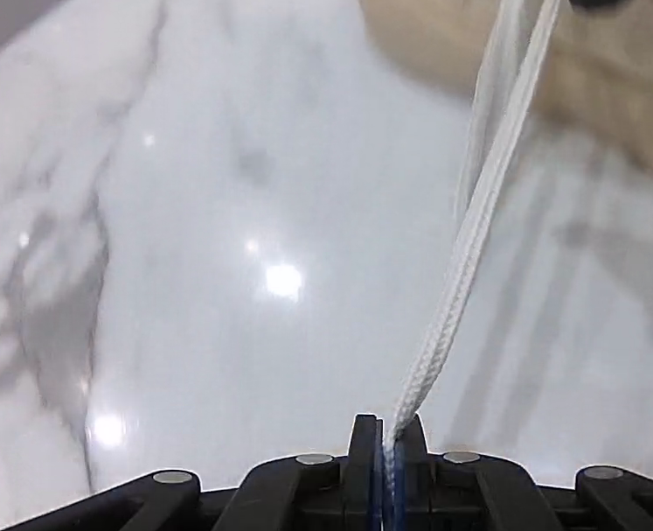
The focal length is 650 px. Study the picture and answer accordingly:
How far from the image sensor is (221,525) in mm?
86

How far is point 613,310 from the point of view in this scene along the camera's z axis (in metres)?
0.225

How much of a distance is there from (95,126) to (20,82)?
0.106 meters

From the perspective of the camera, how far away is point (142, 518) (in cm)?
8.6

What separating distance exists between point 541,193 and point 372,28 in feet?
0.389

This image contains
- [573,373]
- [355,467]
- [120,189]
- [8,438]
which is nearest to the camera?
[355,467]

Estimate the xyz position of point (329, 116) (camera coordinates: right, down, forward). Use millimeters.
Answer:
(1, -71, 309)

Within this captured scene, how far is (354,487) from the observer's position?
4.55 inches

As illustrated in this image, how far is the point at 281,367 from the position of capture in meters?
0.247

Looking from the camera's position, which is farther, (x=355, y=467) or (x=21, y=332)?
(x=21, y=332)

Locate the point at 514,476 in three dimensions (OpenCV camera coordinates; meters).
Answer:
(0.032, 0.037, 0.106)

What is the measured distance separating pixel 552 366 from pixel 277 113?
18.2cm

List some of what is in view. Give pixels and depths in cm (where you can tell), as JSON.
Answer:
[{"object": "white lace", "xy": [489, 183]}, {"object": "white marble counter", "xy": [204, 130], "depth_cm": 32.7}]

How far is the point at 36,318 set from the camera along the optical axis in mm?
290

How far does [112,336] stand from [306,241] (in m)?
0.094

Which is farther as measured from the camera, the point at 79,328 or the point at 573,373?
the point at 79,328

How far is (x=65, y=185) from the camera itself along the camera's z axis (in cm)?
33.4

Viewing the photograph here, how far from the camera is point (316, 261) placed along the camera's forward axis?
0.267 m
